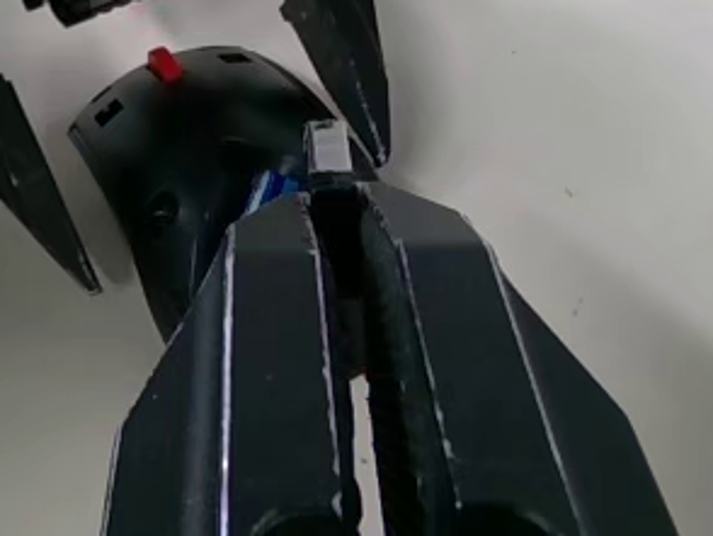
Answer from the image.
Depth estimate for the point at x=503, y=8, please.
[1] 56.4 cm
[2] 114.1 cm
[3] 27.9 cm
[3] 27.9 cm

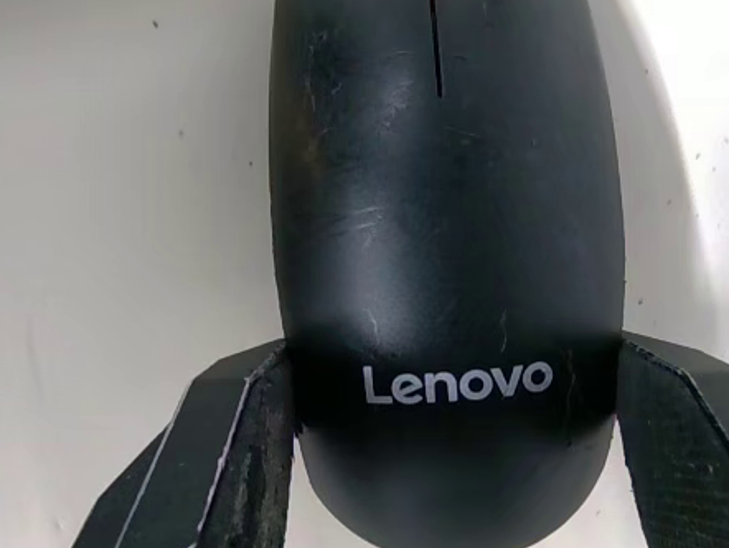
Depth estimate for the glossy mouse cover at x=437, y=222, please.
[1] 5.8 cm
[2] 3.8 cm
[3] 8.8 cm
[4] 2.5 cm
[3] 8.8 cm

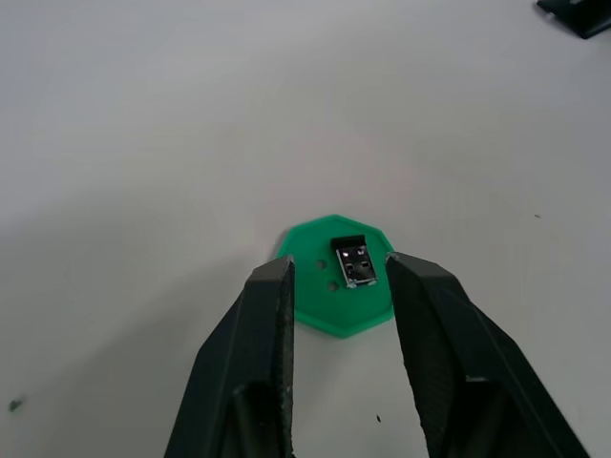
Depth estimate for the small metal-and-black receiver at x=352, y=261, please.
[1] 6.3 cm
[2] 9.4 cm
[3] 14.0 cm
[3] 14.0 cm

